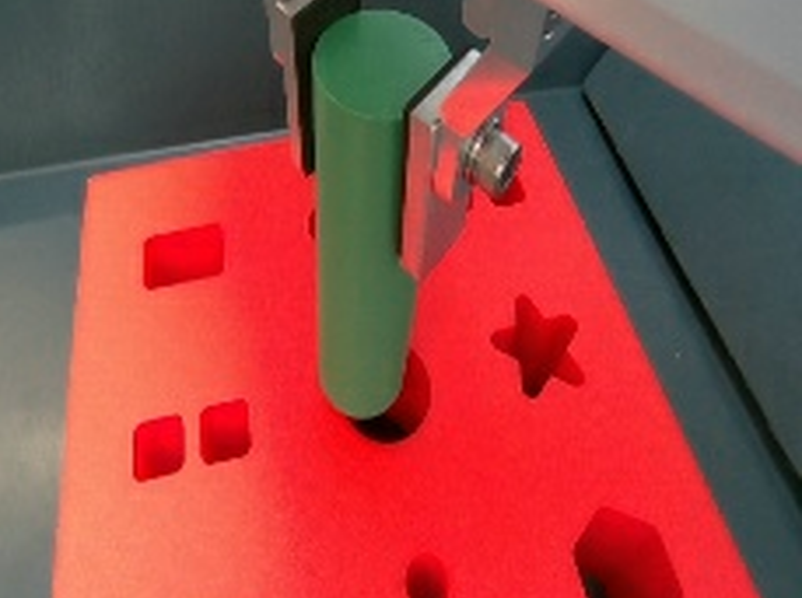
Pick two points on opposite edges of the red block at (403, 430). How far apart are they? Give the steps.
Physical span ≈ 23.2 cm
Opposite edges: (68, 430), (681, 430)
Apparent span = 681 - 68 = 613 px
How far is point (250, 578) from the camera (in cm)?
18.1
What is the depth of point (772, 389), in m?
0.26
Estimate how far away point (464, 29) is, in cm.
34.7
